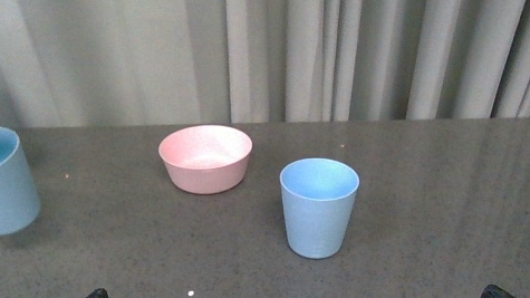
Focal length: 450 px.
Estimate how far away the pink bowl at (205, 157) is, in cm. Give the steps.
Physical size ≈ 11.3 cm
Opposite edges: (162, 159), (248, 159)
Apparent size = 248 - 162 = 86 px
Distance from the camera = focal length · physical size / apparent size = 450 · 11.3 / 86 = 59.1 cm
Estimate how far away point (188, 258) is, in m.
0.462
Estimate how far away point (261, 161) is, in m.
0.636
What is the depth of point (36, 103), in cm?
71.7
